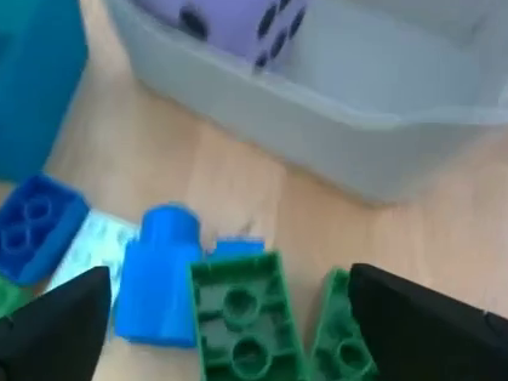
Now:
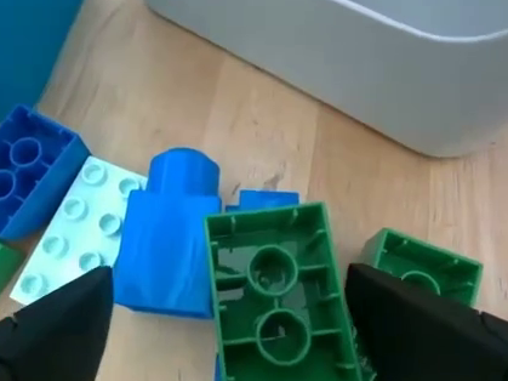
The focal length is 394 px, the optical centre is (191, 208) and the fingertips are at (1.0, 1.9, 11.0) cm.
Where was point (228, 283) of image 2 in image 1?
[208, 315]
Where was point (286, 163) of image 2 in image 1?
[257, 211]
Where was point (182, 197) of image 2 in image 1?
[169, 246]
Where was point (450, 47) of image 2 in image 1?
[378, 132]
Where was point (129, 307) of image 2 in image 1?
[126, 339]
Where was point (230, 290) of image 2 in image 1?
[210, 321]
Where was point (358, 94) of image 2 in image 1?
[312, 155]
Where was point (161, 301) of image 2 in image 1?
[154, 332]
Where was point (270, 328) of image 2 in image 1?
[241, 350]
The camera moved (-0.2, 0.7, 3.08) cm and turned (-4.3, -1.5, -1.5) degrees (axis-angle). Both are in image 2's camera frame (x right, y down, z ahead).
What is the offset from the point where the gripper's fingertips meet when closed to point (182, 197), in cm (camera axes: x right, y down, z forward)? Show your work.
In image 1: (169, 246)
Lens distortion: small
Without the rotation = (169, 246) rotated by (4.3, 1.5, 1.5) degrees = (179, 216)
Parallax in y = 216 - 197 = 19 px
Pixels from centre = 216 - 208 = 8 px
Depth = (focal length · move down - pixels from centre · move ahead) / parallax = (394 · 0.7 - 8 · 3.08) / 19 = (275.8 - 24.64) / 19 = 251.16 / 19 = 13.2 cm
Right of the camera = (x - centre x) · depth / focal length = (182 - 191) · 13.2 / 394 = -0.3 cm
Down from the camera = (y - centre y) · depth / focal length = (197 - 208) · 13.2 / 394 = -0.4 cm
From the fingertips = (right, down, depth) - fingertips = (-0.3, -0.4, 13.2) - (1.0, 1.9, 11.0) = (-1.3, -2.3, 2.2) cm
Would the fingertips close on that exact spot? no
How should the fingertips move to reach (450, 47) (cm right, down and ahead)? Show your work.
In image 1: (378, 132)
Lens distortion: small
Without the rotation = (378, 132) rotated by (4.3, 1.5, 1.5) degrees = (397, 105)
Parallax in y = 105 - 47 = 58 px
Pixels from centre = 105 - 208 = -103 px
Depth = (focal length · move down - pixels from centre · move ahead) / parallax = (394 · 0.7 - (-103) · 3.08) / 58 = (275.8 - (-317.24)) / 58 = 593.04 / 58 = 10.2 cm
Right of the camera = (x - centre x) · depth / focal length = (450 - 191) · 10.2 / 394 = 6.7 cm
Down from the camera = (y - centre y) · depth / focal length = (47 - 208) · 10.2 / 394 = -4.2 cm
From the fingertips = (right, down, depth) - fingertips = (6.7, -4.2, 10.2) - (1.0, 1.9, 11.0) = (5.7, -6.1, -0.8) cm
Would the fingertips close on that exact spot? no
